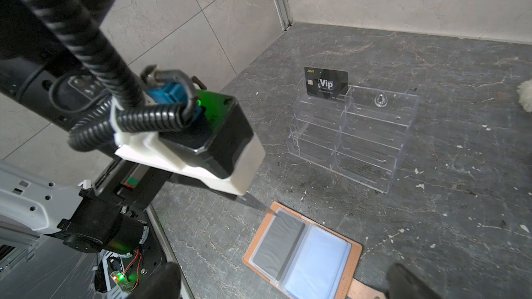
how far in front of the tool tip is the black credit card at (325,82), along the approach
approximately 31.8 centimeters
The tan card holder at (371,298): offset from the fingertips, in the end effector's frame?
10.5 centimeters to the right, then 17.1 centimeters down, then 8.6 centimeters forward
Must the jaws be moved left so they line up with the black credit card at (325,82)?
no
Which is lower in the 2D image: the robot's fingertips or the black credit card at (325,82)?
the robot's fingertips
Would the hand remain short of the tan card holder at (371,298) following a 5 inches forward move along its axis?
no
